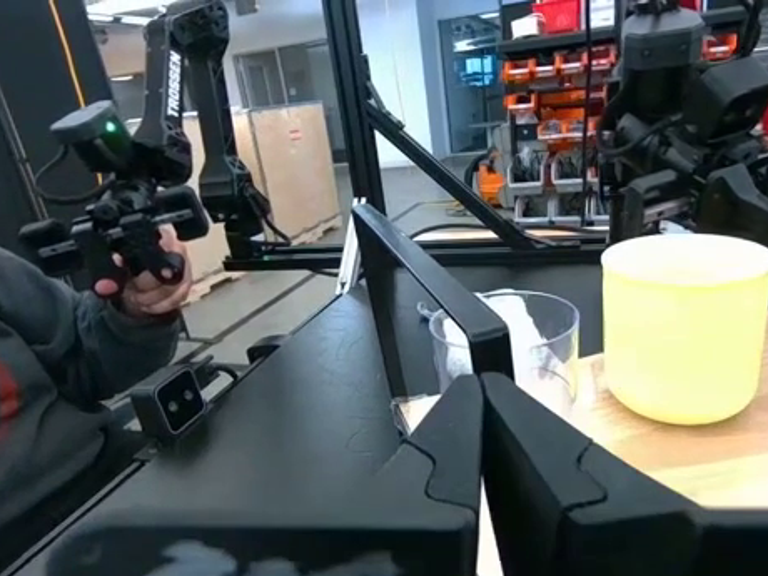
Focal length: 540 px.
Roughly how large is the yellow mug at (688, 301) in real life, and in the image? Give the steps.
True size ≈ 10.9 cm
Opposite edges: (688, 234), (688, 424)
Size in pixels = 424 - 234 = 190 px
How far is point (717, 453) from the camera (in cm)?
28.0
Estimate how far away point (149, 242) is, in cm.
48.0
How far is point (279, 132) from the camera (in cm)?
352.9
